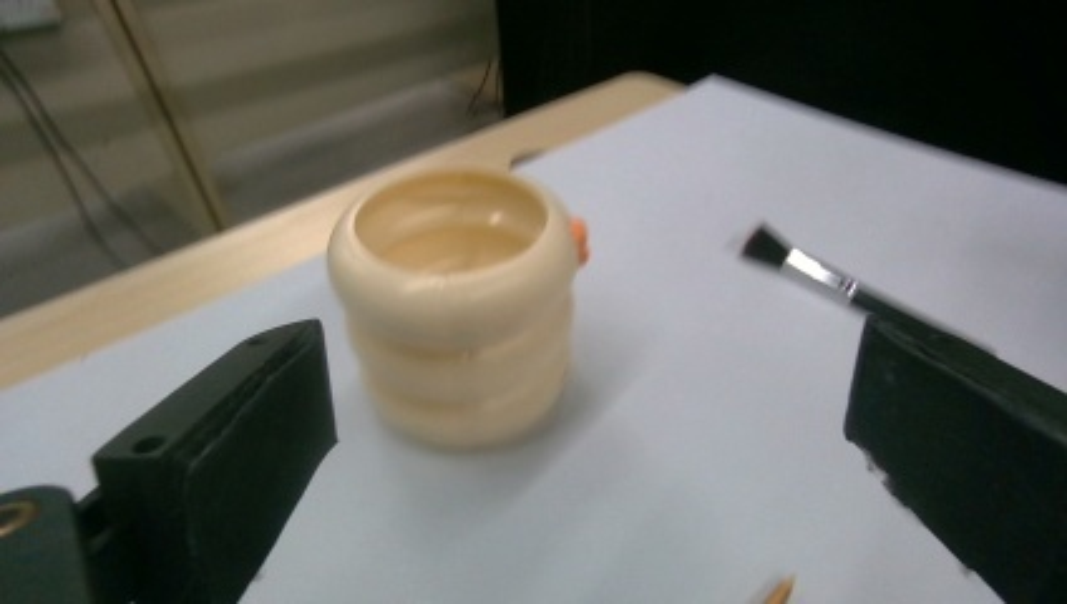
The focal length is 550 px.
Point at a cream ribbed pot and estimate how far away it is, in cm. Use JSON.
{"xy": [449, 308], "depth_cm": 19.2}
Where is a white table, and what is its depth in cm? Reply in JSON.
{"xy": [705, 416], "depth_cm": 26.9}
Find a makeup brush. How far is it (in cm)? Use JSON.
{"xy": [824, 278], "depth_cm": 34.2}
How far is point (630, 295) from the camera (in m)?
0.333
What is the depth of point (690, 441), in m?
0.258
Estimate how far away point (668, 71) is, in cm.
133.8
